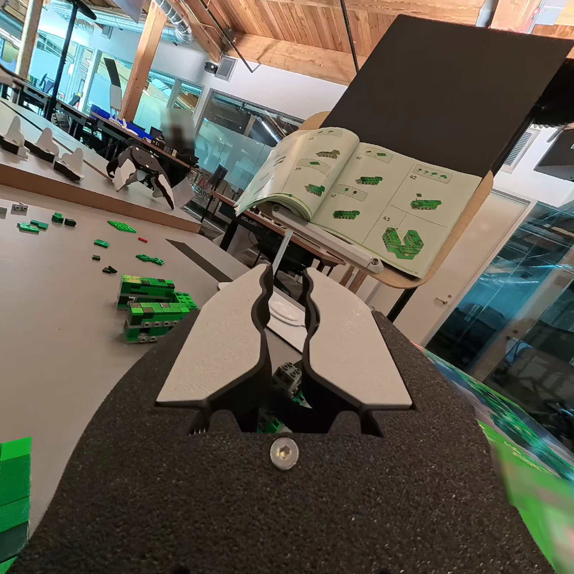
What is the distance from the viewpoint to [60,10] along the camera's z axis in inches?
173.61

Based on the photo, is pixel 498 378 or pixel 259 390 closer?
pixel 259 390

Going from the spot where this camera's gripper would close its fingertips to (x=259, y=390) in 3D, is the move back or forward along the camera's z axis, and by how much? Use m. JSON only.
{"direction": "back", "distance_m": 0.071}

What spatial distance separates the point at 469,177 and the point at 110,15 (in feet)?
25.892

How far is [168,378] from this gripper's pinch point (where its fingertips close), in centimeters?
9.0

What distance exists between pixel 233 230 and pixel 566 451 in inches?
96.96

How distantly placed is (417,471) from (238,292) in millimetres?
80

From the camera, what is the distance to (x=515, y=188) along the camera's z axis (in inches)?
114.22

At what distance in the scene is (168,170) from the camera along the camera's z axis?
3.006 metres

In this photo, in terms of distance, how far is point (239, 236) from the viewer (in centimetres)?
272.3

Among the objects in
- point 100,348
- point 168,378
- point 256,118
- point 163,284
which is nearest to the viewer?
point 168,378

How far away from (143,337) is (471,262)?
12.800 ft

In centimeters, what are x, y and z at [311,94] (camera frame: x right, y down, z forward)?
(40.8, -322.2, 403.3)

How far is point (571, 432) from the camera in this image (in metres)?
2.149

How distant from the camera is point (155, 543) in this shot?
0.126ft

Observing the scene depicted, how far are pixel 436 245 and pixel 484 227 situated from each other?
364.6 centimetres

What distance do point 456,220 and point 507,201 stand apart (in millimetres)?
3731

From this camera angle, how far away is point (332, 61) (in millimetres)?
3792

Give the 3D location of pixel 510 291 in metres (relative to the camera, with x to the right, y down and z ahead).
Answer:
(2.824, 0.062, 3.047)

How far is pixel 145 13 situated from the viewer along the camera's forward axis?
13.818 ft

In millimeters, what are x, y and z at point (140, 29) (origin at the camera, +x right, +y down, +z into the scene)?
(-2780, -4887, 4575)

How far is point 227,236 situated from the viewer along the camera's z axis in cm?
245.2

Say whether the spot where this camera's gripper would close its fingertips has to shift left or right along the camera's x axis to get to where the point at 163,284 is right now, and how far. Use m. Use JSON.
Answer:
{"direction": "left", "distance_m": 0.133}

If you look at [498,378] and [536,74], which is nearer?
[536,74]

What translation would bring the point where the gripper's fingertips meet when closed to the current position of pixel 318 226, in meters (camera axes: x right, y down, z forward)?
(0.052, -0.088, 0.248)

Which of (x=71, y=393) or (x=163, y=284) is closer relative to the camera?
(x=71, y=393)

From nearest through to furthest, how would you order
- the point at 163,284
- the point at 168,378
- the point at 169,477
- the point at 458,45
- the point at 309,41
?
the point at 169,477, the point at 168,378, the point at 163,284, the point at 458,45, the point at 309,41
